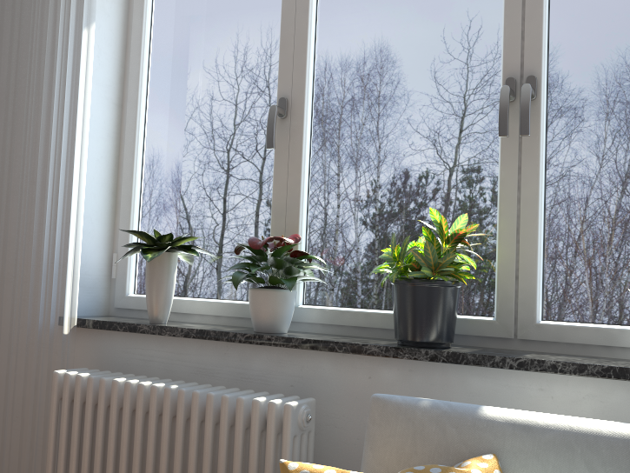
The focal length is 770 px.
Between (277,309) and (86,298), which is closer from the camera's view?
(277,309)

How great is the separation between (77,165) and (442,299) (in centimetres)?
133

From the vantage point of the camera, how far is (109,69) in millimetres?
2867

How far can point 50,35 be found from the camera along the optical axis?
8.88 feet

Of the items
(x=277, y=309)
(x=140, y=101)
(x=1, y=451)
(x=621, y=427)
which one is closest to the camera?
(x=621, y=427)

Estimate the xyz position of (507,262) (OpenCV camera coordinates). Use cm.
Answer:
(54, 7, 222)

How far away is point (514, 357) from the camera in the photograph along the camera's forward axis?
1943mm

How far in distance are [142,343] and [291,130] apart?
2.82ft

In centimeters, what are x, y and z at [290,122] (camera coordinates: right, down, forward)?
(-8, -38, 258)

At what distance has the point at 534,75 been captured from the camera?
2.22m

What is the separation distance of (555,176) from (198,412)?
1.20 meters

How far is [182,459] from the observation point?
2.16 m

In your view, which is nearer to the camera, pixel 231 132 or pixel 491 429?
pixel 491 429

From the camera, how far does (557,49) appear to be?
2234 millimetres

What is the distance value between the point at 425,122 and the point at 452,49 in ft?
0.77

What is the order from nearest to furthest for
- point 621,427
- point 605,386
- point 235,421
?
point 621,427 < point 605,386 < point 235,421

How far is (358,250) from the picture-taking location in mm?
2473

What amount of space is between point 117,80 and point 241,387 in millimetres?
1313

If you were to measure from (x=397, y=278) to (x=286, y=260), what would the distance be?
394 mm

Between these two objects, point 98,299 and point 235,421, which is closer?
point 235,421

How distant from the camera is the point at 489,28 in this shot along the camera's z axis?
7.65ft

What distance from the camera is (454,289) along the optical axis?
6.94 feet

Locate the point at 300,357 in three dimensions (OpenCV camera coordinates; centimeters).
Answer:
(-4, 35, 225)
